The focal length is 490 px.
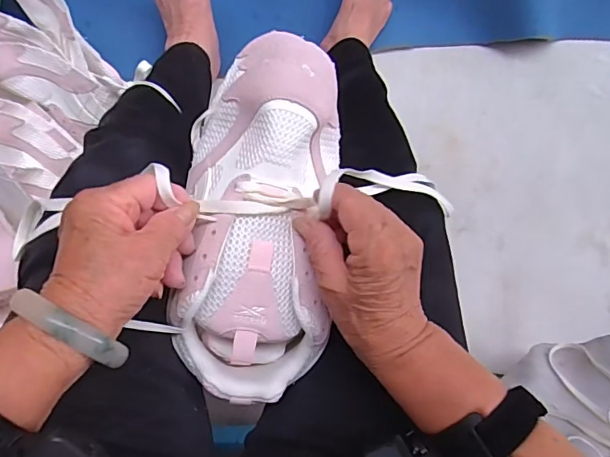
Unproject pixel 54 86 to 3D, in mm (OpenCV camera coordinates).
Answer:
(-285, -162, 558)

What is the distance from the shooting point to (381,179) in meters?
0.404

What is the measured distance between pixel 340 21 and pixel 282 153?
1.365 ft

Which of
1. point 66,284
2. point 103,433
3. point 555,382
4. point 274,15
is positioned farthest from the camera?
point 274,15

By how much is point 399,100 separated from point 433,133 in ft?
0.238

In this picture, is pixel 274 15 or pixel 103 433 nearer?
pixel 103 433

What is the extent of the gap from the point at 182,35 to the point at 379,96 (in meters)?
0.259

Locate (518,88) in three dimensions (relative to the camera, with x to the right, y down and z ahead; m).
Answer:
(0.336, -0.220, 0.770)

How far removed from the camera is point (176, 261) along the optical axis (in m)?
0.317

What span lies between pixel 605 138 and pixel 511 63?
0.191 metres

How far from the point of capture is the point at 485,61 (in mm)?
768

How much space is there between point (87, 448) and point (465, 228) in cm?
62.4

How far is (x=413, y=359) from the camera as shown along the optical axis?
0.294 metres

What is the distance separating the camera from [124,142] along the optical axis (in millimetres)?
371

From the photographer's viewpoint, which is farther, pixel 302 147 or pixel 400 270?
pixel 302 147

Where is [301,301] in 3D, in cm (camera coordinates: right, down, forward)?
(-0.2, 5.0, 33.5)

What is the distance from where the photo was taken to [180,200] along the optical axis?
0.314 m

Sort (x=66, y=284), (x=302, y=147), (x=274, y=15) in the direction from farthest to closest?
1. (x=274, y=15)
2. (x=302, y=147)
3. (x=66, y=284)

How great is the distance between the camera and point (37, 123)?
0.553 metres

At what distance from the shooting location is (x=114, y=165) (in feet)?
1.174

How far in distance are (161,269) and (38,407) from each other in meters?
0.090

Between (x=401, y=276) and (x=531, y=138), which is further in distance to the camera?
(x=531, y=138)

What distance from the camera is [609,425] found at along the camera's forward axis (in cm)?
51.2
